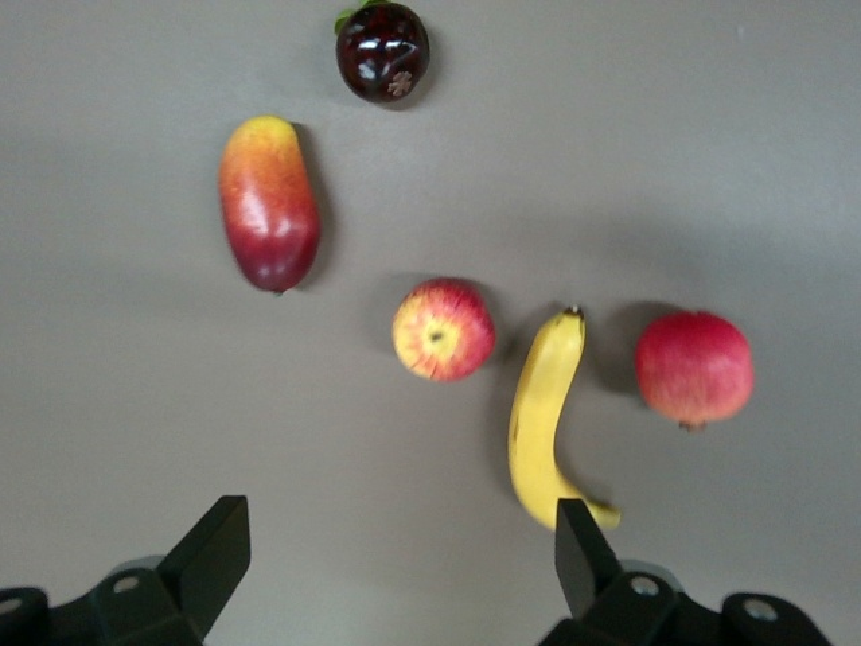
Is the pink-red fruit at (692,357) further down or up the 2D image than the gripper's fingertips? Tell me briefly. The pink-red fruit at (692,357) is further up in the 2D image.
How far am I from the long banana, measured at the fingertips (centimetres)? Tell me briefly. About 24.0 centimetres straight-line.
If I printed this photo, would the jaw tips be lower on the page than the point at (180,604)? No.
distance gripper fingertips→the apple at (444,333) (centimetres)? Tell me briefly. About 19.8 centimetres straight-line.
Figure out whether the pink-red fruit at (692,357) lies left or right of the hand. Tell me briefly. Pretty sure it's right.
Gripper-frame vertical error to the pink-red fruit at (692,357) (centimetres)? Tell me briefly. Move the gripper 2.9 centimetres up.
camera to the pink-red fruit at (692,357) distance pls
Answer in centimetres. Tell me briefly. Approximately 33.6 centimetres.
